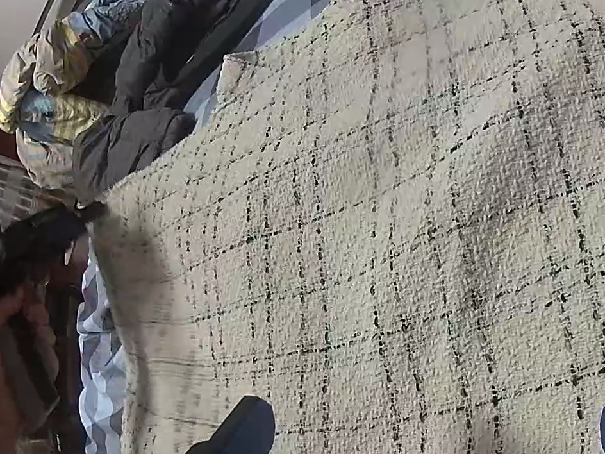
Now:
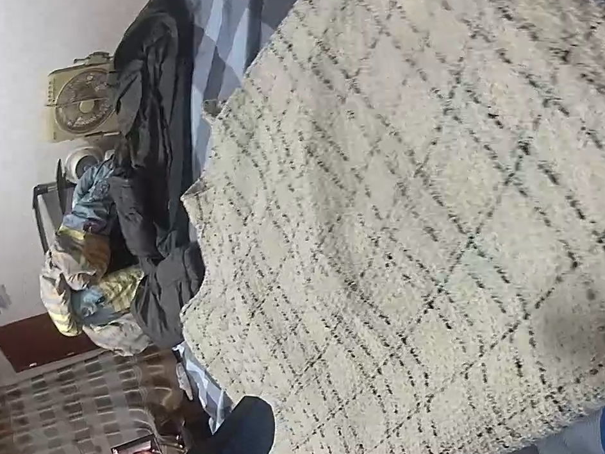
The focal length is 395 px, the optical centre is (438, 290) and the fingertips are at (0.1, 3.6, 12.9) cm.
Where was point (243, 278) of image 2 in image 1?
[264, 189]
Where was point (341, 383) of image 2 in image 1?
[344, 402]
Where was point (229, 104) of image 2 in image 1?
out of view
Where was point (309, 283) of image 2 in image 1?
[389, 257]
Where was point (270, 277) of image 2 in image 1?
[311, 211]
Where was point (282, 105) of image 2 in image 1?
[474, 41]
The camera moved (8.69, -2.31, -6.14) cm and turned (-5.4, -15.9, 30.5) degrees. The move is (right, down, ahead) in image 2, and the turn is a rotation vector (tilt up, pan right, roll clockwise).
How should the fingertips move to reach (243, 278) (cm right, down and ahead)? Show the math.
In image 1: (264, 189)
Lens distortion: significant, but it mostly cancels in the depth
With the camera's turn undone = (264, 189) rotated by (5.4, 15.9, -30.5) degrees = (344, 230)
Parallax in x = 344 − 243 = 101 px
Pixels from centre = 344 − 438 = -94 px
Depth = (focal length × move right − pixels from centre × move ahead) / parallax = (395 × 8.69 − (-94) × (-6.14)) / 101 = (3432.55 − 577.16) / 101 = 2855.39 / 101 = 28.3 cm
Right of the camera ≈ -15.3 cm
Down from the camera ≈ -0.9 cm
Offset = (right, down, depth) − fingertips = (-15.3, -0.9, 28.3) − (0.1, 3.6, 12.9) = (-15.4, -4.5, 15.4) cm
Between the fingers? no
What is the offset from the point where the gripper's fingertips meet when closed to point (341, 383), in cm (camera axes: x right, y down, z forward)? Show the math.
In image 1: (344, 402)
Lens distortion: small
With the camera's turn undone = (344, 402) rotated by (5.4, 15.9, -30.5) degrees = (509, 366)
Parallax in x = 509 − 341 = 168 px
Pixels from centre = 509 − 438 = 71 px
Depth = (focal length × move right − pixels from centre × move ahead) / parallax = (395 × 8.69 − 71 × (-6.14)) / 168 = (3432.55 − (-435.94)) / 168 = 3868.49 / 168 = 23.0 cm
Right of the camera ≈ -5.9 cm
Down from the camera ≈ 5.7 cm
Offset = (right, down, depth) − fingertips = (-5.9, 5.7, 23.0) − (0.1, 3.6, 12.9) = (-6.0, 2.1, 10.1) cm
Between the fingers? no
